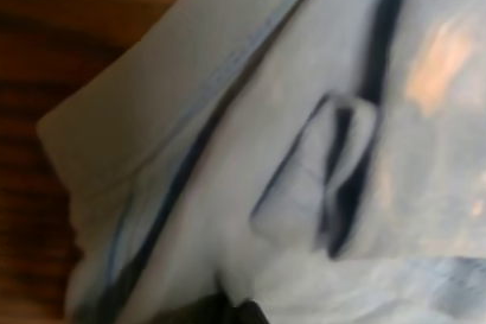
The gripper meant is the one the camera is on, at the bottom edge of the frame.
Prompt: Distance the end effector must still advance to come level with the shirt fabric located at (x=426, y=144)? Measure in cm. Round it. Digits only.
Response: 2

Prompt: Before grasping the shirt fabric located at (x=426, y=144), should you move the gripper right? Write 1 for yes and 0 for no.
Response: 1

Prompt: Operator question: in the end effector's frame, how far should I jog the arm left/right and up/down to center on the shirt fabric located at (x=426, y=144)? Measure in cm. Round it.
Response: right 5 / up 4

